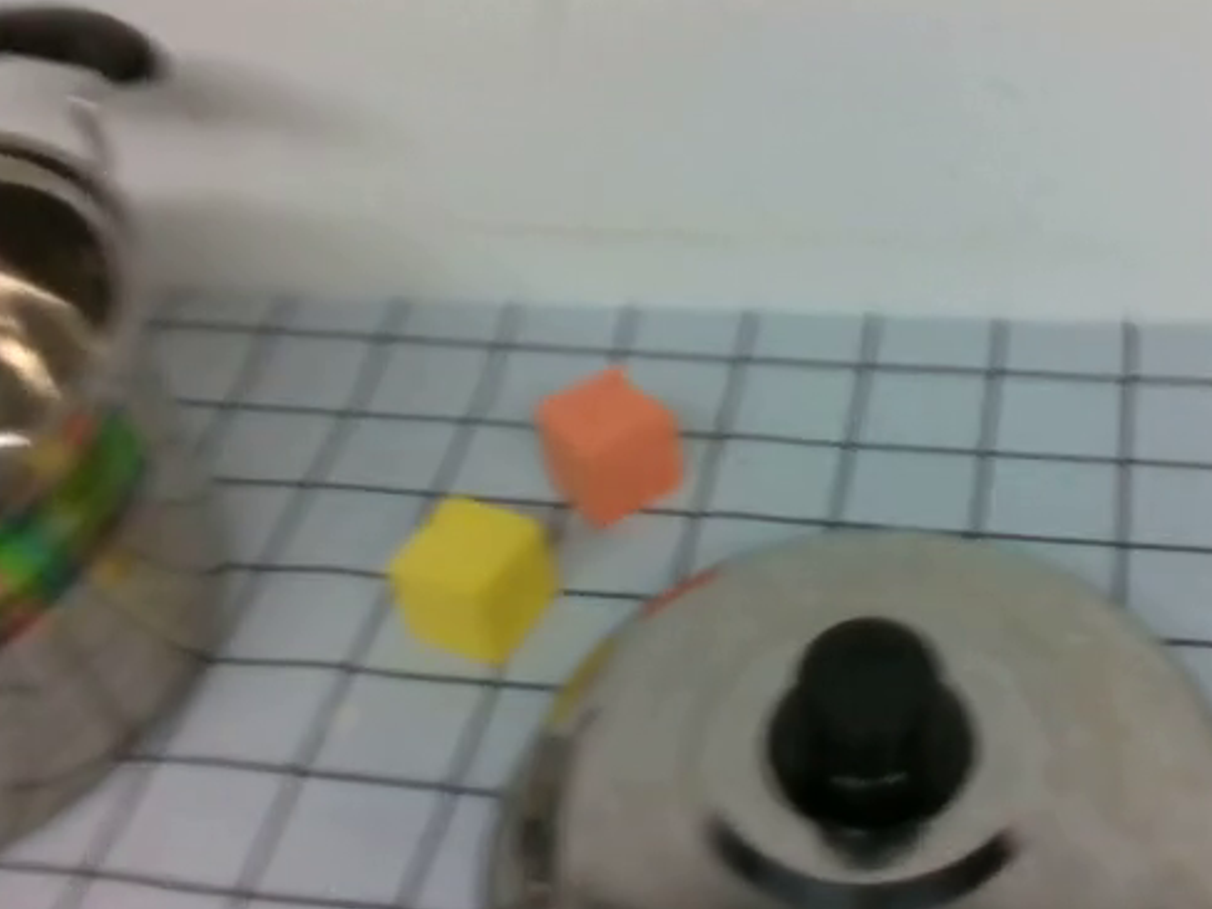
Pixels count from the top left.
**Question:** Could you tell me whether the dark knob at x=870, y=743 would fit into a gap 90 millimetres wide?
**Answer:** yep

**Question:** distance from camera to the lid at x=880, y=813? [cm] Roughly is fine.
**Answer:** about 38 centimetres

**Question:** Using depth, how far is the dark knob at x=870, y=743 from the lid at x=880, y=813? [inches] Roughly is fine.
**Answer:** about 1 inch

